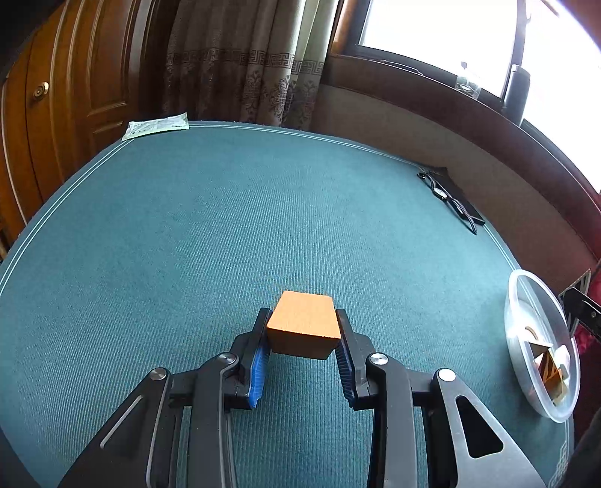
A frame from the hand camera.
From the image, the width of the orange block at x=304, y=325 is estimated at 3.1 cm.
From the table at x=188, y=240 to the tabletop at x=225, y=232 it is 3.5 cm.
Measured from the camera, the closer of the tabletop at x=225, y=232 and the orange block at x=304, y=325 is the orange block.
